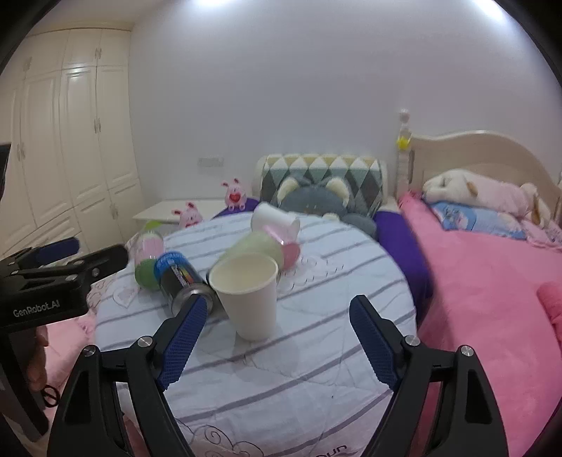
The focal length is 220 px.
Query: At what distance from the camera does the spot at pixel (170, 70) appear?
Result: About 1.132 m
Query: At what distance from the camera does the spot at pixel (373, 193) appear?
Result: About 0.986 m
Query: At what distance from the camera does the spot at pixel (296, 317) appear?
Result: About 0.263 m
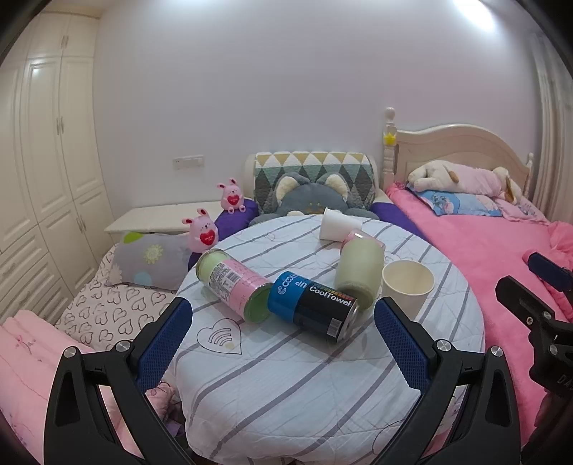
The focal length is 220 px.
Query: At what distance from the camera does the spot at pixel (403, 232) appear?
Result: About 0.496 m
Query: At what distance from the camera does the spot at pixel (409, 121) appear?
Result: About 1.053 m
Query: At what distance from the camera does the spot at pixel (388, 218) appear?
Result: About 0.891 m
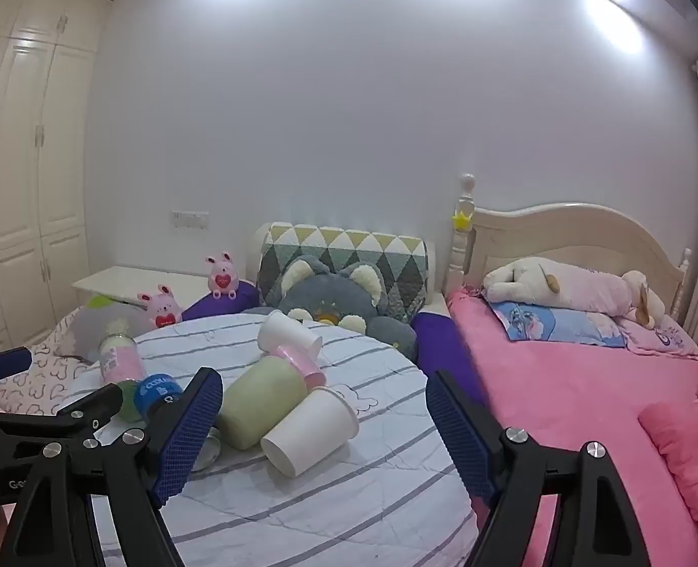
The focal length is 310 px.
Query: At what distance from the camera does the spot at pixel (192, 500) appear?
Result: About 0.215 m
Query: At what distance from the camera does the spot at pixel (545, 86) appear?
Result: About 0.990 m
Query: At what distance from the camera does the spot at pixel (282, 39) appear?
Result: About 1.066 m
